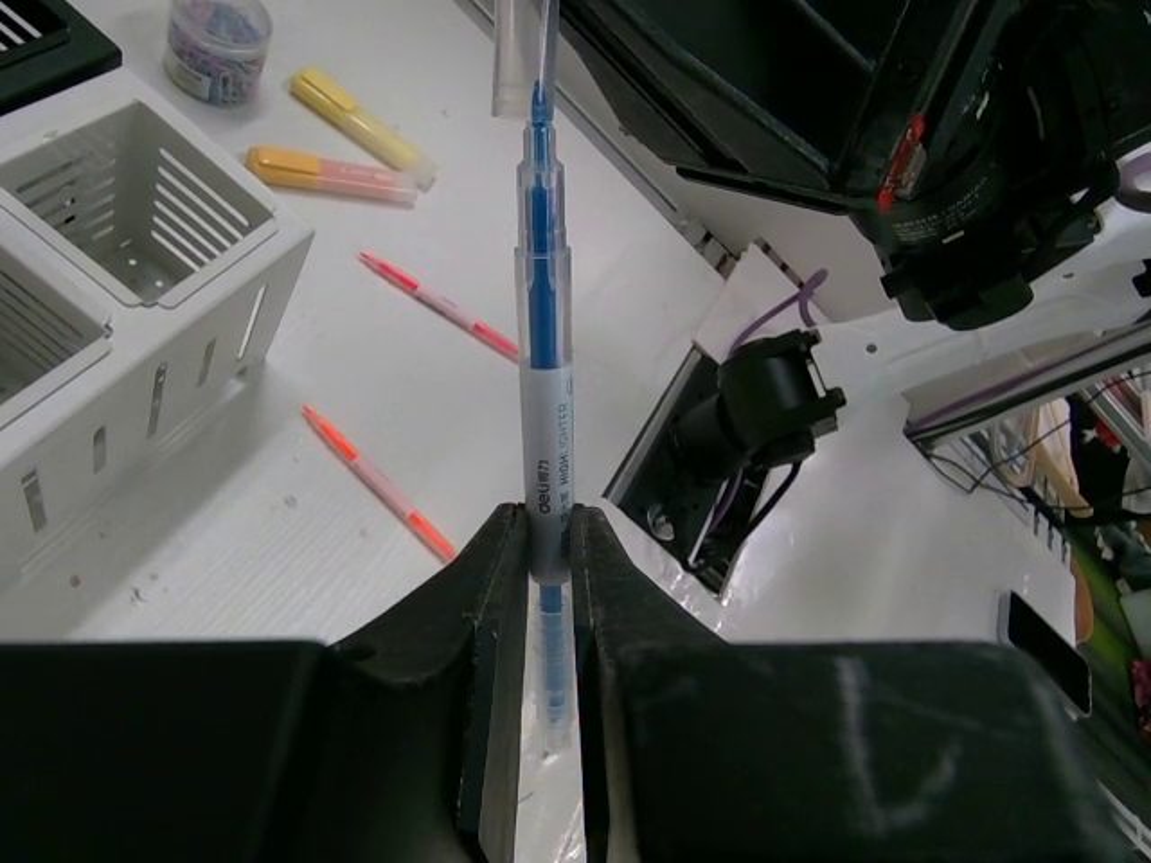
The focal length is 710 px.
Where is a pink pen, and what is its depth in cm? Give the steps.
Position in the image: (294, 169)
Edges: (248, 160), (415, 193)
Size in the image = sqrt((415 - 248)**2 + (193 - 160)**2) = 170 px
Actual size ~ 11.8 cm
Distance = focal length * actual size / size in the image = 710 * 11.8 / 170 = 49.3 cm
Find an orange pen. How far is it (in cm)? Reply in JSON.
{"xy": [369, 475], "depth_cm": 43.5}
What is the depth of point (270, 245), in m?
0.315
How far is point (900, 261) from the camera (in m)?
0.265
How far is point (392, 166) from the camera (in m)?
0.538
